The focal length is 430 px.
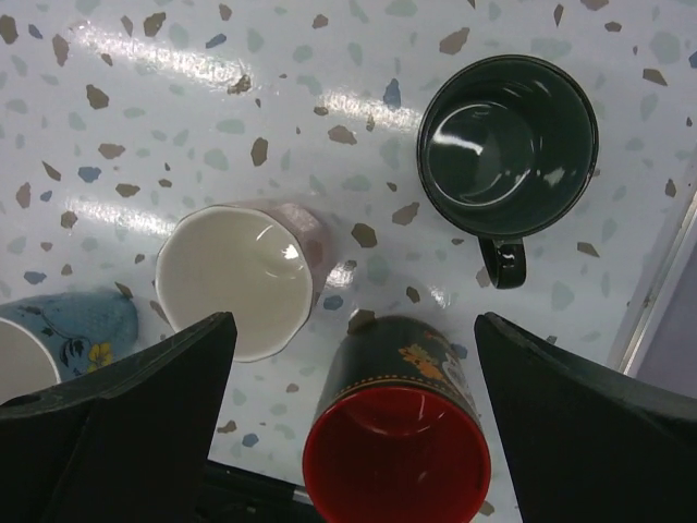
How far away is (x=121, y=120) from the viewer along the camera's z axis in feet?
1.037

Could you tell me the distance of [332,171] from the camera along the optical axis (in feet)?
1.023

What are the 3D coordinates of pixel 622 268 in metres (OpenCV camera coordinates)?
(0.193, 0.000, 0.309)

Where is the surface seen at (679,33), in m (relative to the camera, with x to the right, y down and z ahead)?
(0.208, -0.151, 0.273)

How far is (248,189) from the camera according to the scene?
320 mm

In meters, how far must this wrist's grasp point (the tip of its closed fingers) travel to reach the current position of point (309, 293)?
0.070

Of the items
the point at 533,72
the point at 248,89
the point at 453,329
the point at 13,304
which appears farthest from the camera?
the point at 453,329

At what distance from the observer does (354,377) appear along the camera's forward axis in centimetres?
24.5

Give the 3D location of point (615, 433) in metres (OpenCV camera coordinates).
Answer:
(0.041, 0.026, 0.067)

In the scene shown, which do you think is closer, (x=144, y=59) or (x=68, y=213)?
(x=144, y=59)

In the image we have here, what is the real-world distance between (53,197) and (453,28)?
325 millimetres

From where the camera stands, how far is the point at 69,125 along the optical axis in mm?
320

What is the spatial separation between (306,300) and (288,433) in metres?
0.195

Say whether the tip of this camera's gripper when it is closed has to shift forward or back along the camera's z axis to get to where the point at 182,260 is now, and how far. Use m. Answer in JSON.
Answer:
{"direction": "forward", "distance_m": 0.074}

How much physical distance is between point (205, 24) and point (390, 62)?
0.132 metres

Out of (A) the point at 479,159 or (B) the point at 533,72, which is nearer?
(B) the point at 533,72

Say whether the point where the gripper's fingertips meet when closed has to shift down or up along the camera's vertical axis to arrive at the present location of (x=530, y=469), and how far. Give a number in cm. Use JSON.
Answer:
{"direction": "down", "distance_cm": 3.0}

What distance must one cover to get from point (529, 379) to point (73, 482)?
93mm

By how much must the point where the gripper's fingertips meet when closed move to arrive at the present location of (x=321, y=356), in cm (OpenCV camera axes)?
(-2.7, 5.3, 19.5)

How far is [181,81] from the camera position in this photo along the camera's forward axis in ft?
1.005

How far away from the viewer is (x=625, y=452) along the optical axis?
0.212 ft

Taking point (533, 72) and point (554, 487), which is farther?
point (533, 72)

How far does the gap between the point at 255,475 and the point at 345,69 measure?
34.0cm

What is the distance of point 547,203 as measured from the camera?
240 mm

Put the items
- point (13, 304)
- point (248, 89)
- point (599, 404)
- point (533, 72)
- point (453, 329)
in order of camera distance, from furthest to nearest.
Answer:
point (453, 329) → point (248, 89) → point (13, 304) → point (533, 72) → point (599, 404)

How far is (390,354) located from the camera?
0.261 m
